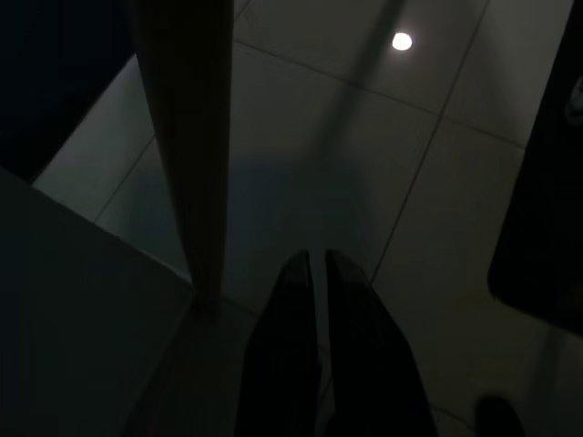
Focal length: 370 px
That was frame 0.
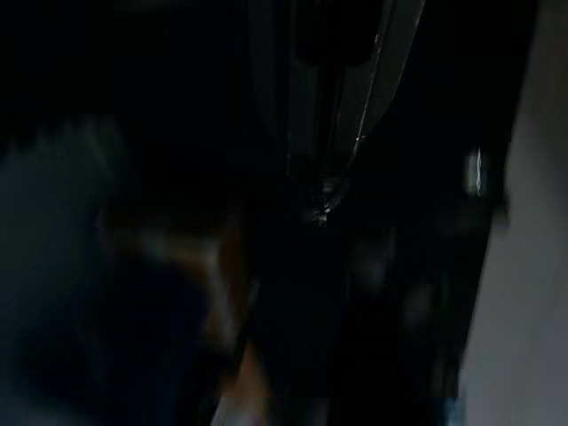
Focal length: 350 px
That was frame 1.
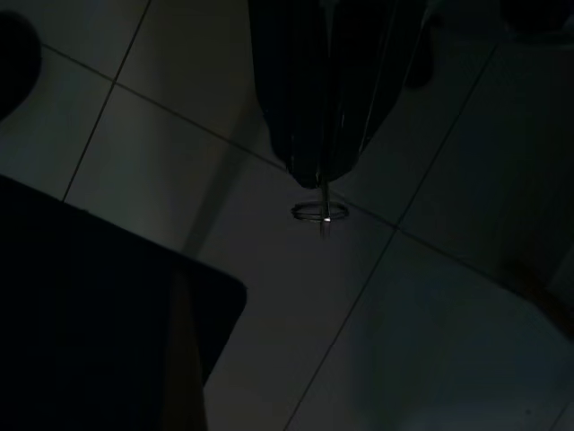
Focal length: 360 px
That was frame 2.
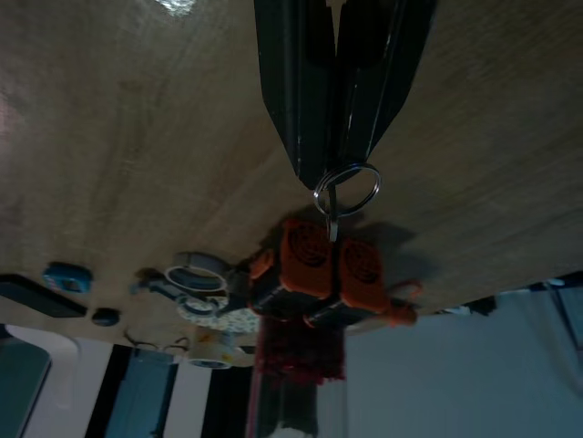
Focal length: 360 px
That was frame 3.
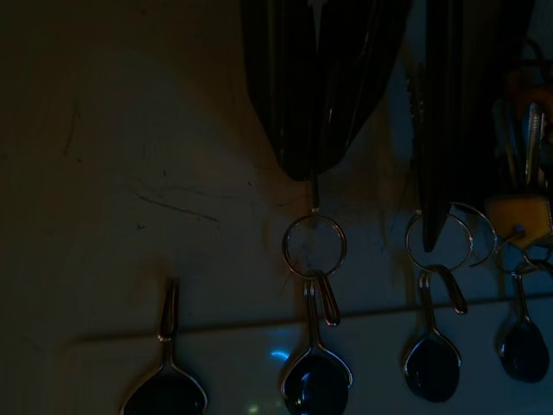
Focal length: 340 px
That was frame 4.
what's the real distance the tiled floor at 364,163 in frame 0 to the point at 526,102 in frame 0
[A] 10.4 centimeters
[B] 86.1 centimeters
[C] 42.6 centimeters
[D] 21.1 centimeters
[C] 42.6 centimeters
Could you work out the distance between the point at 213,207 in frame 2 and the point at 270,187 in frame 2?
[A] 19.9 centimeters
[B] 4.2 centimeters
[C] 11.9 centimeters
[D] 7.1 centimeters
[C] 11.9 centimeters
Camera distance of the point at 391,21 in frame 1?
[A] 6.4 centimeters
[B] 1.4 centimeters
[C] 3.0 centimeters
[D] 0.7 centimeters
[A] 6.4 centimeters
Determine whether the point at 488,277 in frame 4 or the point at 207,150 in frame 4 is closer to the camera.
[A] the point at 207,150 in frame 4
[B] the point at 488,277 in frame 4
[A] the point at 207,150 in frame 4
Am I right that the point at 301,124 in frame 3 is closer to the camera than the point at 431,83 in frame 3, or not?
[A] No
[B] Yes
[B] Yes
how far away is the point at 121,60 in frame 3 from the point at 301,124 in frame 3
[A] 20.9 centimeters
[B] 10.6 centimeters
[A] 20.9 centimeters
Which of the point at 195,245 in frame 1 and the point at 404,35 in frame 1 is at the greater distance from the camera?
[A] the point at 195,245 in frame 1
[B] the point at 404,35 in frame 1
[A] the point at 195,245 in frame 1
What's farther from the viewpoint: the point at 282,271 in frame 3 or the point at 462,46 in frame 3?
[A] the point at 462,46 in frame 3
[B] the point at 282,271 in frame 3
[B] the point at 282,271 in frame 3
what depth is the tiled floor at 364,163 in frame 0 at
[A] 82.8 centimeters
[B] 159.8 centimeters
[A] 82.8 centimeters
